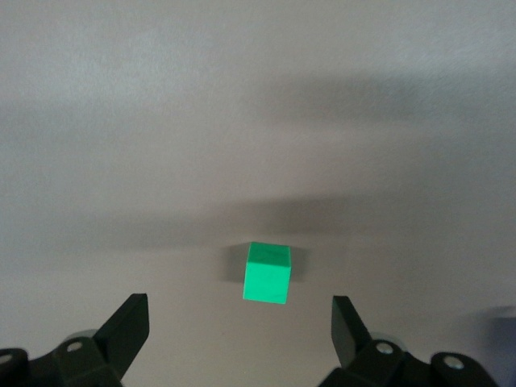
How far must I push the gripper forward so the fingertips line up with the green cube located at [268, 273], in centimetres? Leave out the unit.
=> 6.7
